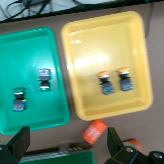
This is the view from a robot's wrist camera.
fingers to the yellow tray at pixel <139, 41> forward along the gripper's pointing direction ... 11.7 in.
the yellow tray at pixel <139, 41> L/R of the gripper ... Right.
